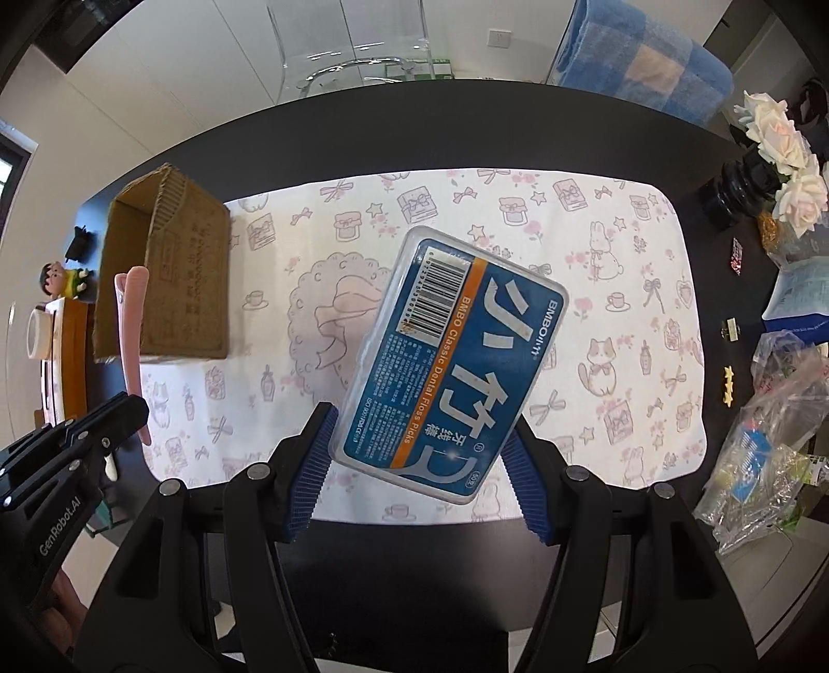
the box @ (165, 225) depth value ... 22.5 cm
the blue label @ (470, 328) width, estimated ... 4.8 cm
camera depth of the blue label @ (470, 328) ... 9.4 cm
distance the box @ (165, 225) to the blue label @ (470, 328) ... 30.3 cm
